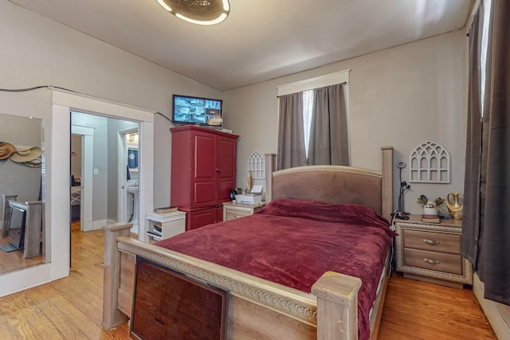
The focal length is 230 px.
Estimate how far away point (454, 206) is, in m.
2.50
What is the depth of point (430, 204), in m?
2.59
